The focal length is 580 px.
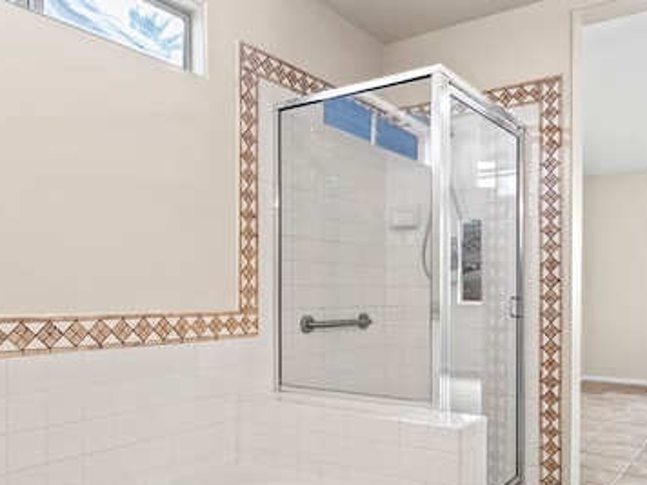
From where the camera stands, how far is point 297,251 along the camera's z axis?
2.74m

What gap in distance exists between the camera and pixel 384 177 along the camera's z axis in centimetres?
273

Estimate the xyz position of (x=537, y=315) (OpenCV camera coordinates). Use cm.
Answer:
(108, 37, 279)

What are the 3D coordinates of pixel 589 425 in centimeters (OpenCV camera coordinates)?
(221, 152, 449)

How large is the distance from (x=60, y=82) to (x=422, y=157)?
1330 mm

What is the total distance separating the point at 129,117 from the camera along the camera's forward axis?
7.15 feet

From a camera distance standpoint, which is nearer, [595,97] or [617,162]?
[595,97]

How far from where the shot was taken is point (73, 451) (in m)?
1.94

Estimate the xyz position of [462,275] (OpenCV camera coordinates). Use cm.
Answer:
(60, 14, 242)

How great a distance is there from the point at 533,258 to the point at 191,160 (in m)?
1.68

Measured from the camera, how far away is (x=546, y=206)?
111 inches

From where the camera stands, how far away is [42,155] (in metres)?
1.94

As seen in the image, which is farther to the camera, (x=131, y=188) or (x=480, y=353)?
(x=480, y=353)

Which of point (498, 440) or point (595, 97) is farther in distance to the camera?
point (595, 97)

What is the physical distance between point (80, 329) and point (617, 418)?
4519 millimetres

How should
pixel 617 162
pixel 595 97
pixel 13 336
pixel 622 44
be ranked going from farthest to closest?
pixel 617 162 > pixel 595 97 > pixel 622 44 > pixel 13 336

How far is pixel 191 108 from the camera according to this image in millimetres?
2394

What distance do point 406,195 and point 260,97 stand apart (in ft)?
2.58

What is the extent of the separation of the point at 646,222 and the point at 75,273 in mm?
6301

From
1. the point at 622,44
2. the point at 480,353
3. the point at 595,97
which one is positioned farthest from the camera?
the point at 595,97

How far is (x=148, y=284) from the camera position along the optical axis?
2.20 metres

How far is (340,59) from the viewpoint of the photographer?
125 inches

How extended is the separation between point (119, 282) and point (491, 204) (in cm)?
164
